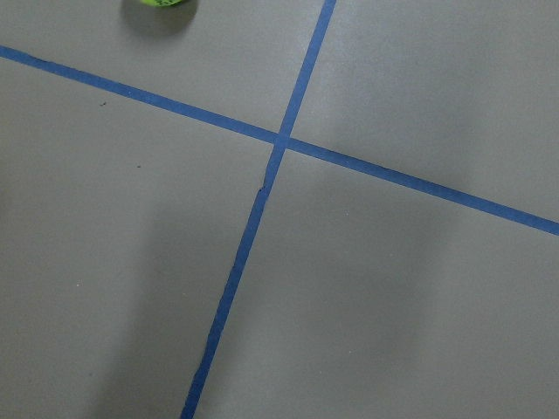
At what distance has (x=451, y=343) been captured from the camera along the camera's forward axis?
12.83 inches

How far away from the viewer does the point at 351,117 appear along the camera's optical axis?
0.346 metres

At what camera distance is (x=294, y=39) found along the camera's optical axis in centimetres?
35.4

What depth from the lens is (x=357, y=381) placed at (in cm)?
32.5

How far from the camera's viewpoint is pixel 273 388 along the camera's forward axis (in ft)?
1.070

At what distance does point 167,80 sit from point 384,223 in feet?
0.737

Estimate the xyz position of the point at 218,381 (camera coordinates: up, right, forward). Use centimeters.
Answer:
(-14.0, -5.0, 32.8)

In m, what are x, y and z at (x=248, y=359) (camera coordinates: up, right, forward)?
(-0.123, -0.026, 0.329)

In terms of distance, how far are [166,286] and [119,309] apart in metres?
0.043

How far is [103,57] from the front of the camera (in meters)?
0.358

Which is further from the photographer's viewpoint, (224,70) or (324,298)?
(224,70)

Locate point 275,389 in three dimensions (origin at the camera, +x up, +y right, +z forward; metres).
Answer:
(-0.147, -0.004, 0.326)

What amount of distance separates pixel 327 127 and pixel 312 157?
0.029 meters

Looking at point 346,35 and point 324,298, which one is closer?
point 324,298

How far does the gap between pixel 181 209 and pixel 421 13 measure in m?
0.270

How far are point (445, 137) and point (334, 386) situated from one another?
0.226 metres

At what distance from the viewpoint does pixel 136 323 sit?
0.334 m

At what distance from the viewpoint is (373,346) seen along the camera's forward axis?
32.7 centimetres

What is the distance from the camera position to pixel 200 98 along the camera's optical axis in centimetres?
35.2

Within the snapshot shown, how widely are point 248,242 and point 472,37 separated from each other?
262 millimetres
